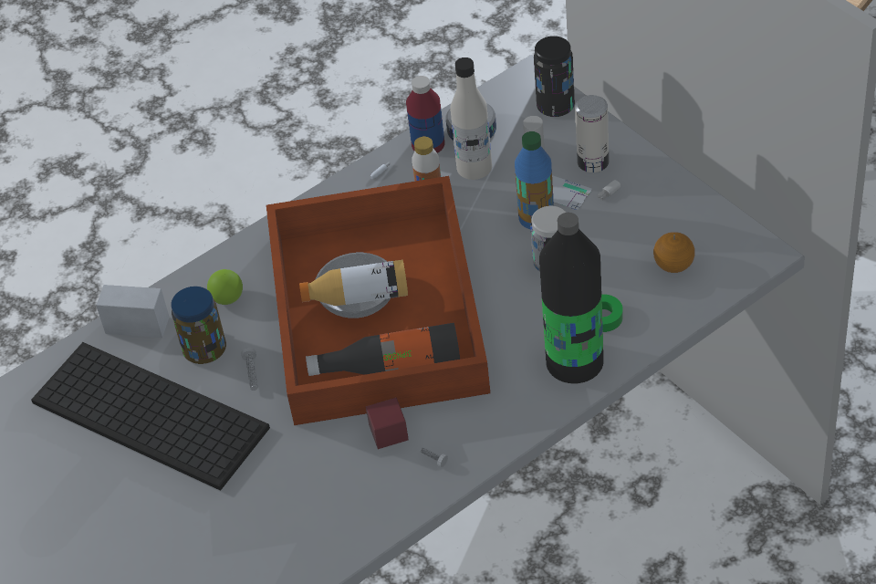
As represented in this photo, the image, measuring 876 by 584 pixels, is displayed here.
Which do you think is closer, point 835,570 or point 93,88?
point 835,570

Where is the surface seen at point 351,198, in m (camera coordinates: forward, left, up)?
(3.070, 0.139, 0.151)

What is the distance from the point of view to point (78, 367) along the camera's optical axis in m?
2.952

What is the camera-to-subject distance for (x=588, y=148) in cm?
311.8

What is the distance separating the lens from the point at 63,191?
14.221 ft

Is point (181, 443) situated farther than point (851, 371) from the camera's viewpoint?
No

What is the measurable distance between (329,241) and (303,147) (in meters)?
1.289

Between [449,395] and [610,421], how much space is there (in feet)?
3.169

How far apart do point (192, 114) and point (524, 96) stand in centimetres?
137.7

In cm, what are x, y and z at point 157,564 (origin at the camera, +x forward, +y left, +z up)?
(271.4, 40.1, -38.9)

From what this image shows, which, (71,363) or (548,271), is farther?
(71,363)

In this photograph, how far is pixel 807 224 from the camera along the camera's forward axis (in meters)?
3.124

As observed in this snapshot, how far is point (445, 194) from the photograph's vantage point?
3054mm

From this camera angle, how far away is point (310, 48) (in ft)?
15.067

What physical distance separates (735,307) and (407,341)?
0.516 meters

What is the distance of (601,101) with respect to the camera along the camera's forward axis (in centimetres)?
308.2

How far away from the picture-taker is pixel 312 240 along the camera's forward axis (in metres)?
3.111
